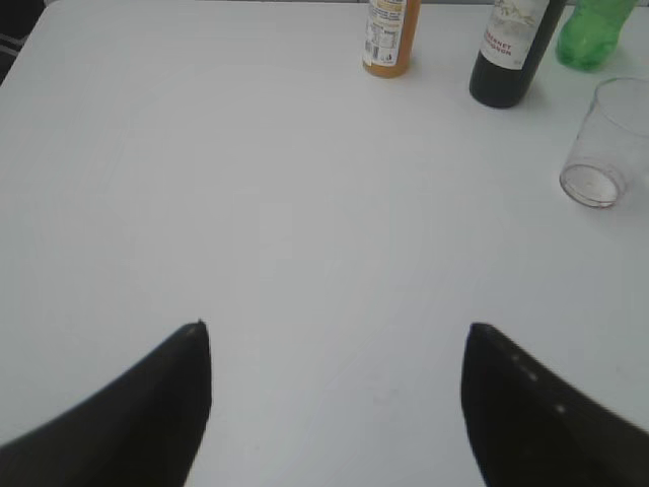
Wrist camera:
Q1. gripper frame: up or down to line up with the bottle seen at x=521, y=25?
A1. Up.

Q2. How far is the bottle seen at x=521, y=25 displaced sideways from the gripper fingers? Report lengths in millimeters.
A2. 168 millimeters to the right.

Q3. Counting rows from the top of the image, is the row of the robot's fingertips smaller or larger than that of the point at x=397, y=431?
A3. Smaller.

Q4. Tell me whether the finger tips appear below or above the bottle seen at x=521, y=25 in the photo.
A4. Below.

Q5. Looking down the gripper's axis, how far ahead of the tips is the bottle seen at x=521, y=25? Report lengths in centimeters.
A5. About 38 centimeters.

